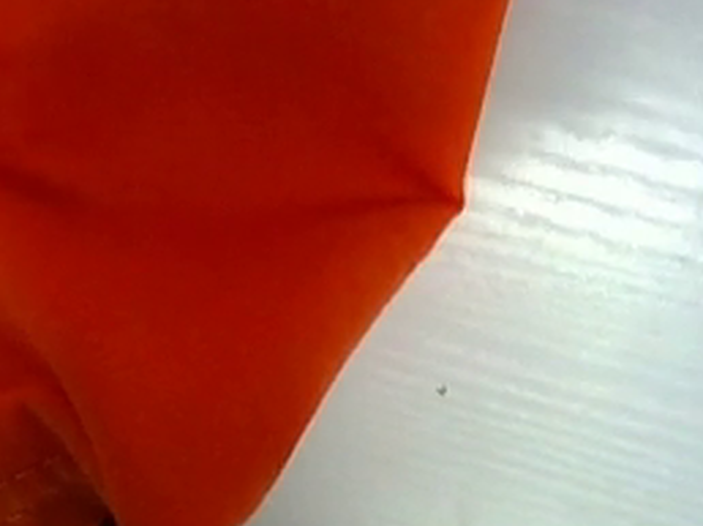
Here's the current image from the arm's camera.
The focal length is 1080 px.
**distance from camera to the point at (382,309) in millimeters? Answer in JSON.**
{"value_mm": 203}

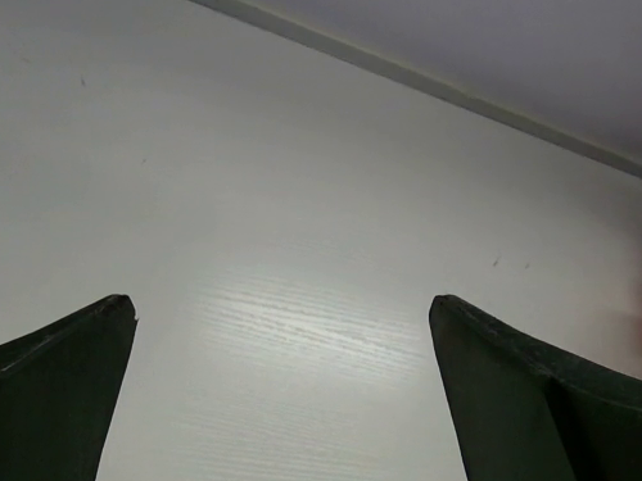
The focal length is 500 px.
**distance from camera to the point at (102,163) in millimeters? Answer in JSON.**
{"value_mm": 440}

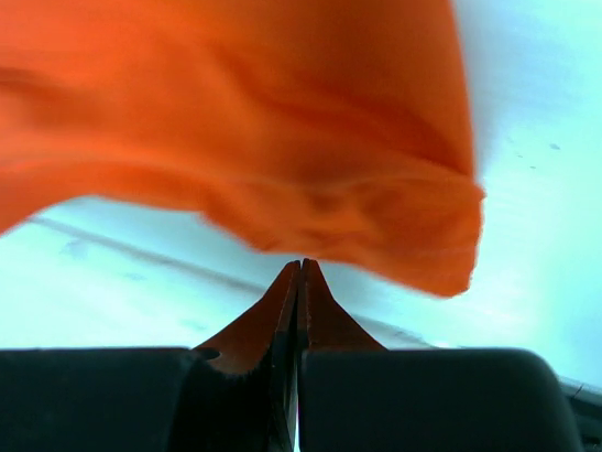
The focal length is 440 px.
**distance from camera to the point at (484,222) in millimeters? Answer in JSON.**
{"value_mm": 162}

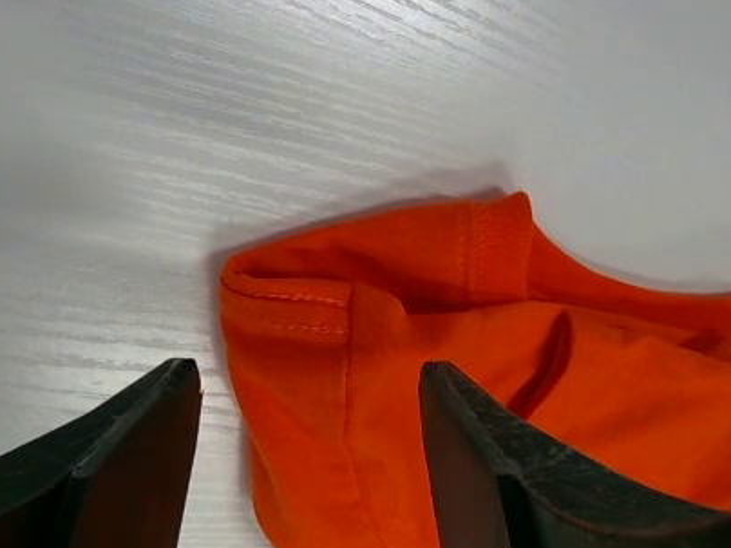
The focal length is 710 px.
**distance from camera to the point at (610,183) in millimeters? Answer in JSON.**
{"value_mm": 235}

